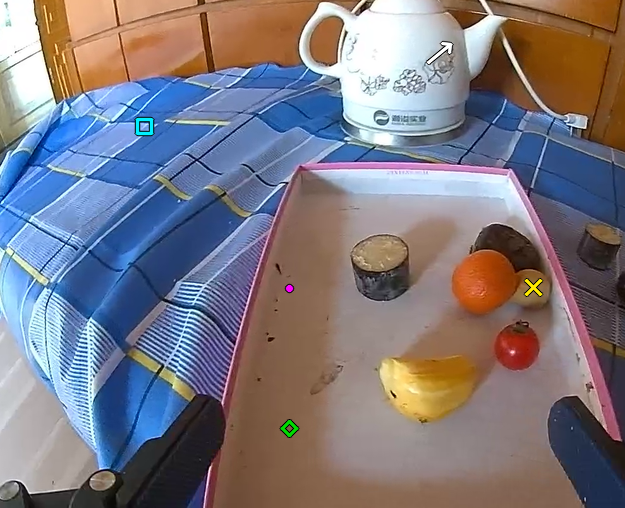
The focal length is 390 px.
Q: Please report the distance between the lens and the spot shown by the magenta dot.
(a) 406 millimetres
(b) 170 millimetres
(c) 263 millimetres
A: c
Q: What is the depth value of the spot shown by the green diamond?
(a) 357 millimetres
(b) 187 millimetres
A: b
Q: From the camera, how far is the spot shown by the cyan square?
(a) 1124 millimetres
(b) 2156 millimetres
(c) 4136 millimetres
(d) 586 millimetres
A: d
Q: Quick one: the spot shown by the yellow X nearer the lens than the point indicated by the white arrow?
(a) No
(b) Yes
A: b
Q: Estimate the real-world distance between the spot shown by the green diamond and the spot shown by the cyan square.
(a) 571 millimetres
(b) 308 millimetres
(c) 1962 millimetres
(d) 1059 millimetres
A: a
